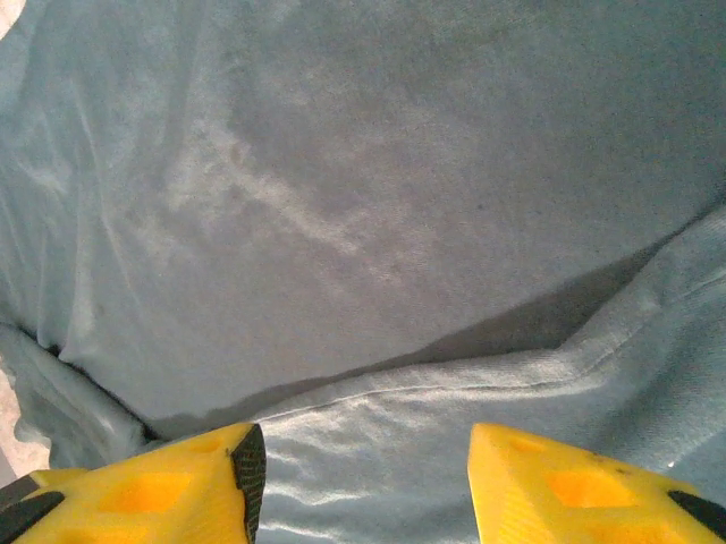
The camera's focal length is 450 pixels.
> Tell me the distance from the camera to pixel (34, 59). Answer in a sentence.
The depth is 25.9 cm.
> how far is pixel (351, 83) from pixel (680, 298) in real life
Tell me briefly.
Straight line: 12.3 cm.
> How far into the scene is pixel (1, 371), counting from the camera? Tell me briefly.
Looks like 49.1 cm.
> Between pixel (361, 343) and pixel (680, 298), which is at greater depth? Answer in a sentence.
Pixel (361, 343) lies farther out.
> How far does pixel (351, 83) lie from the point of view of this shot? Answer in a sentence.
It's about 15.6 cm away.
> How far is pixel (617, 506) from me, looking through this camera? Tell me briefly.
6.1 cm from the camera.
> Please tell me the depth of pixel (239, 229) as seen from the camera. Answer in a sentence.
It's about 21.0 cm away.
